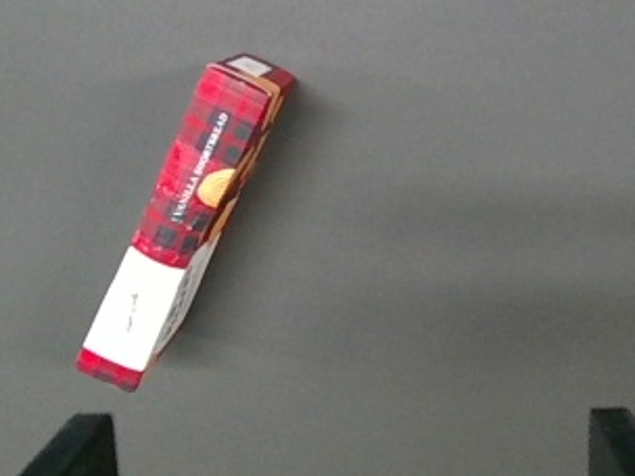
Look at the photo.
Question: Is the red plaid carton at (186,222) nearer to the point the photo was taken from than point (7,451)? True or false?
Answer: true

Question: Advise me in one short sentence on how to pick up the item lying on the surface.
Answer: Grip it gently across its narrow width near the middle, so that the packaging isn't crushed.

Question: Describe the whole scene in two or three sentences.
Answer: A long, narrow box with a red and black plaid pattern and a white section lies at an angle on a plain grey surface, towards the left. Its printed label reads "Vanilla Shortbread" beside a picture of a round golden biscuit. Two dark gripper tips poke in at the bottom corners, and the rest of the surface is empty.

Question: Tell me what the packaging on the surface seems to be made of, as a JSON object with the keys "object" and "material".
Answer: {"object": "long narrow box", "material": "thin printed cardboard"}

